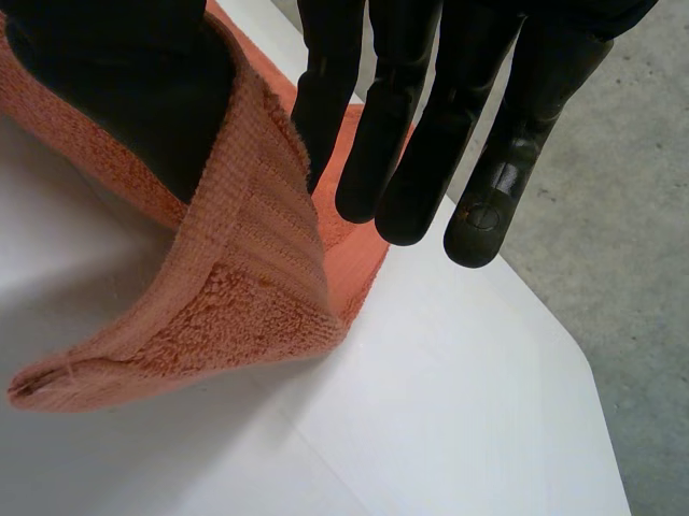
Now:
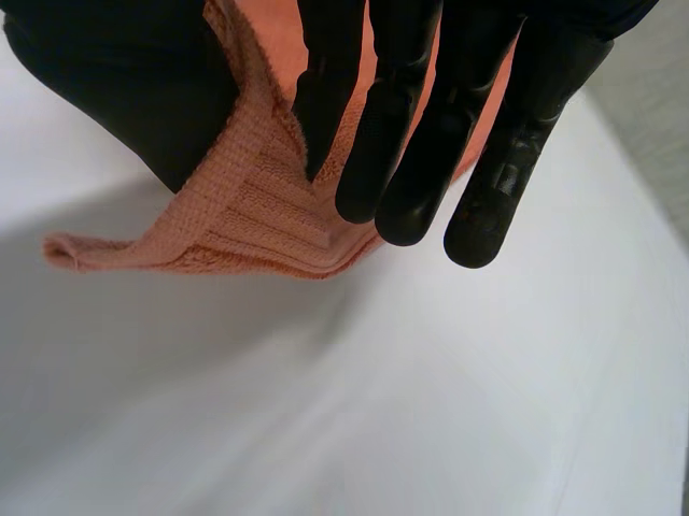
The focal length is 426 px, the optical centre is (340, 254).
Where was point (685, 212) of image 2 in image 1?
[552, 291]
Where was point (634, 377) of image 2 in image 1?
[573, 485]
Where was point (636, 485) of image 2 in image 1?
out of view
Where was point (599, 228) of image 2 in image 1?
[493, 323]
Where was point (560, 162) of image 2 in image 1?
[443, 264]
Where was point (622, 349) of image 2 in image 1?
[553, 455]
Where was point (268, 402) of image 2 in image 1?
out of view
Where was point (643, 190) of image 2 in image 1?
[515, 277]
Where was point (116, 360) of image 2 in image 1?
out of view
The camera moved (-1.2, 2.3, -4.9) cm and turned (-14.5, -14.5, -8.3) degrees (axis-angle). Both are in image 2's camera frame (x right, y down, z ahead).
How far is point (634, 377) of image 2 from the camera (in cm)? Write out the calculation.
Match in image 1: (573, 485)
Lens distortion: small
With the camera's turn undone = (573, 485) rotated by (14.5, 14.5, 8.3) degrees = (665, 426)
Disparity in y = 426 - 377 = 49 px
Pixels from centre = 426 - 254 = 172 px
Depth = (focal length × move down - pixels from centre × move ahead) / disparity = (426 × 2.3 - 172 × (-4.9)) / 49 = (979.8 - (-842.8)) / 49 = 1822.6 / 49 = 37.2 cm
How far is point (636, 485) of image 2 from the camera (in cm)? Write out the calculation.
Match in image 1: out of view, so can't triangulate
Depth by eye ≈ 31.0 cm
